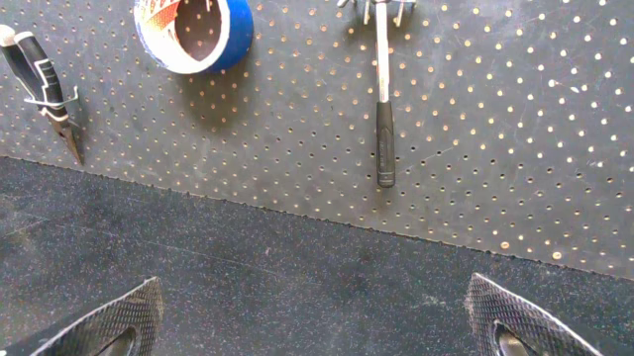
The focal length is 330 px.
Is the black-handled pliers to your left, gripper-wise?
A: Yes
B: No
A

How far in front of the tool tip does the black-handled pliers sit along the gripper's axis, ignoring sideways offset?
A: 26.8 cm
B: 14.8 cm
A

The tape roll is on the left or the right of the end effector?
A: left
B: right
A

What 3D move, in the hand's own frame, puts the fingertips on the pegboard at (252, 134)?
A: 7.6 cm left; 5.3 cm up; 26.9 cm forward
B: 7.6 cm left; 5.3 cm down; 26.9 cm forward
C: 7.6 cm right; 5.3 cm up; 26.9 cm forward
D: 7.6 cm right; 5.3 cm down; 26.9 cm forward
B

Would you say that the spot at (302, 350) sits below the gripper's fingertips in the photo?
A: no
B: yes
B

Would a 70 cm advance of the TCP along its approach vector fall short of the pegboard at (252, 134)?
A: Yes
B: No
B

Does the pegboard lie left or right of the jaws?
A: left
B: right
A

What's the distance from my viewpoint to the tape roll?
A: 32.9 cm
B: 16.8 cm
A

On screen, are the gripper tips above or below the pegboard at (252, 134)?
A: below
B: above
A

